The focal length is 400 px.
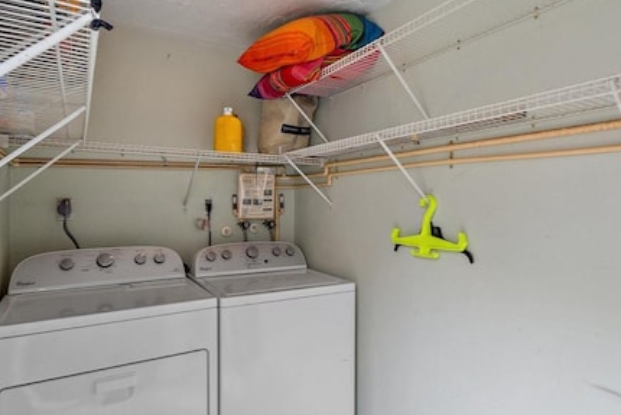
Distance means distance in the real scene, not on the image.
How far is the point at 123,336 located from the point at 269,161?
53.4 inches

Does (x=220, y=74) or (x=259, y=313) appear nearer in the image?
(x=259, y=313)

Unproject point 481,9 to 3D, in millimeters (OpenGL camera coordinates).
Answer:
(693, 800, -1547)

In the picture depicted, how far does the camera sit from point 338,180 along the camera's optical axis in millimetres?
2477

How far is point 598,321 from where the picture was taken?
1212 millimetres

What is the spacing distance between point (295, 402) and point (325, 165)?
4.53 ft

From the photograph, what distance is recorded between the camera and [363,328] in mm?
2280

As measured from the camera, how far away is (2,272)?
78.9 inches

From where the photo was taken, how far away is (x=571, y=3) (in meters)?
1.26

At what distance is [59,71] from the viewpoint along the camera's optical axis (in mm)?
1195

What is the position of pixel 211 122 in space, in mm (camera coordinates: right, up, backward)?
(-661, 578, -2705)

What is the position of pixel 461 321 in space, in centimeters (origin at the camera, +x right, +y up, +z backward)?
(65, -49, -168)

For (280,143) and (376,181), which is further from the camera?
(280,143)

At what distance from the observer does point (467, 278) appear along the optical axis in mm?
1648

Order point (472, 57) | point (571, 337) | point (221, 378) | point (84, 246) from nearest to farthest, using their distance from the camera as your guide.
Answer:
point (571, 337), point (472, 57), point (221, 378), point (84, 246)

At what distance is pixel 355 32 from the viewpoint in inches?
79.5

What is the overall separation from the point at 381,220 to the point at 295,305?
64 centimetres

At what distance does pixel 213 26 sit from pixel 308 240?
4.92 ft

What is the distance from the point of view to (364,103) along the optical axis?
2.27m

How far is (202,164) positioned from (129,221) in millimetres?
573

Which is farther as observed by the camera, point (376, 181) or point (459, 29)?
point (376, 181)

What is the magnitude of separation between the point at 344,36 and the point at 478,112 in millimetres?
956

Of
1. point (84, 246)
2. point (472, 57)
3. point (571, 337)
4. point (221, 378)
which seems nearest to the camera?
point (571, 337)
